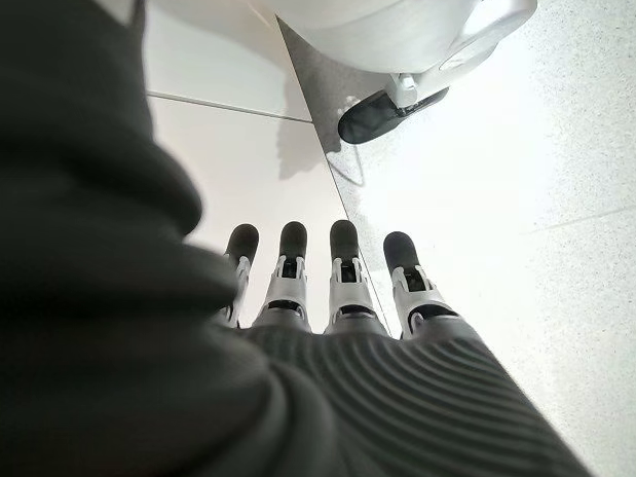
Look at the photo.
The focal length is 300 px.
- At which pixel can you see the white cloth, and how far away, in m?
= Not in frame.
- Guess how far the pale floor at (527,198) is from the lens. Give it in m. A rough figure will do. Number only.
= 0.53
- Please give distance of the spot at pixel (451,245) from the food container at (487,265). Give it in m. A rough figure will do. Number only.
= No food container visible.
